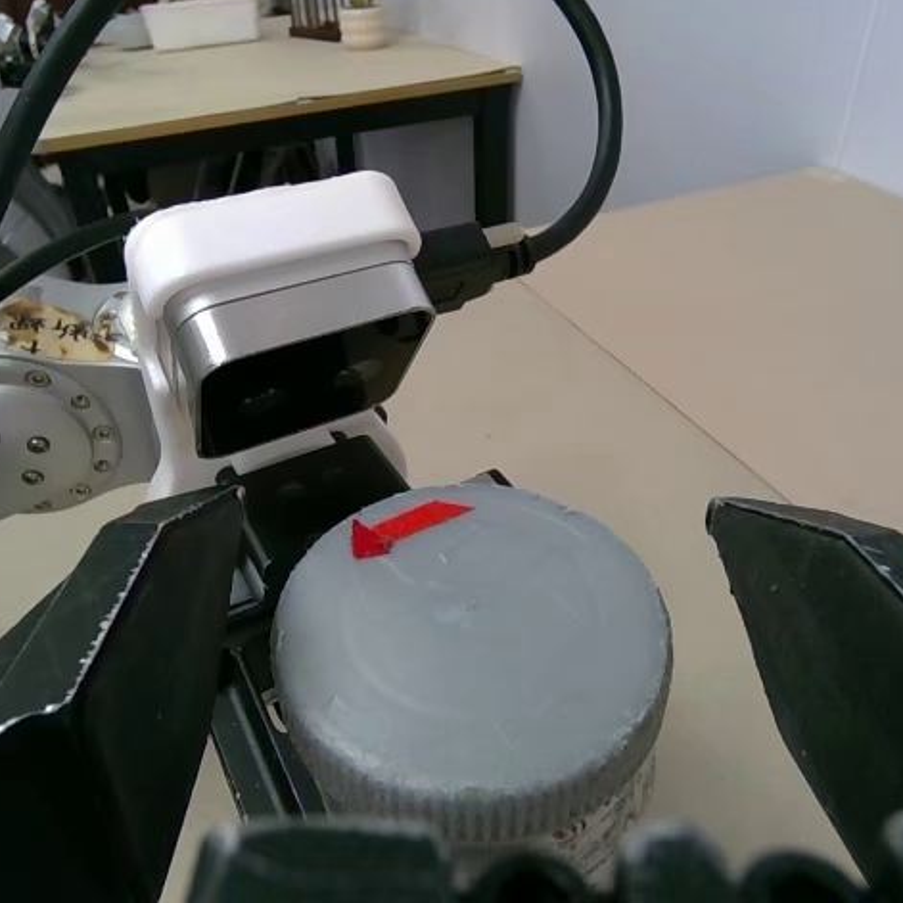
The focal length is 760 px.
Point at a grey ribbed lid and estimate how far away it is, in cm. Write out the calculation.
Pixel: (474, 673)
Opposite edges: (275, 663), (670, 663)
Size in pixels = 670 - 275 = 395 px
Actual size: about 4.9 cm
Distance = focal length * actual size / size in pixels = 760 * 4.9 / 395 = 9.4 cm
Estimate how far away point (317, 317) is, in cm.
11.9
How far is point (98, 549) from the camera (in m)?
0.07
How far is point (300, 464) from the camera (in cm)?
16.8
